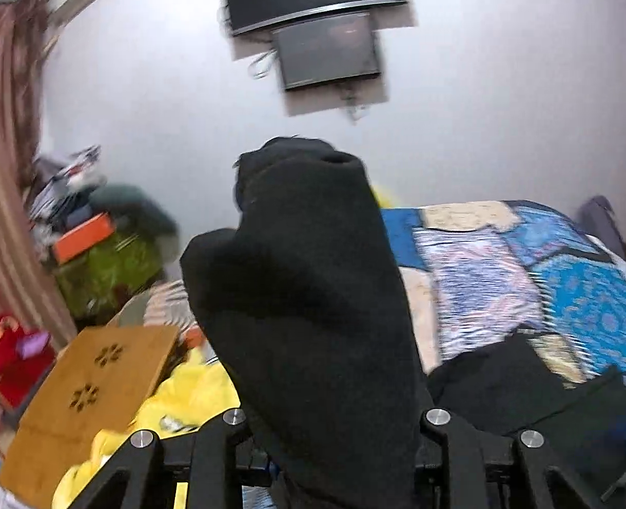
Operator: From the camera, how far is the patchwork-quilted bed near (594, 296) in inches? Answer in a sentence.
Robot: The camera is 12.7 inches from the patchwork-quilted bed near (594, 296).
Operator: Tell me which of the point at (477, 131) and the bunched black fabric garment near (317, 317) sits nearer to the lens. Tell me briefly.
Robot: The bunched black fabric garment near (317, 317), I think.
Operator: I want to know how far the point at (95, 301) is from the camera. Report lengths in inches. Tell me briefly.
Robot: About 45.7 inches from the camera.
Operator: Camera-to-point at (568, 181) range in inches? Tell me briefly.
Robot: 43.3 inches, roughly.
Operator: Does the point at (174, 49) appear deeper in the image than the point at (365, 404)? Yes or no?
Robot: yes
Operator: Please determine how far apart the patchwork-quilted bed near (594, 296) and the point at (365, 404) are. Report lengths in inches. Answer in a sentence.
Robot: I'd say 18.7 inches.
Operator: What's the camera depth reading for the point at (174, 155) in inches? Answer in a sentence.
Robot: That's 52.7 inches.
